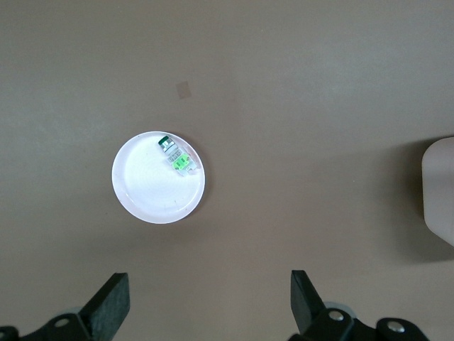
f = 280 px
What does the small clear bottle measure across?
3.8 centimetres.
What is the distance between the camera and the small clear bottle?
51.9 centimetres.
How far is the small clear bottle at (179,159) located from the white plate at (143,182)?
9.9 centimetres.
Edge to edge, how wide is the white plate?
18.4 centimetres.
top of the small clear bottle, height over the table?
3.0 centimetres.
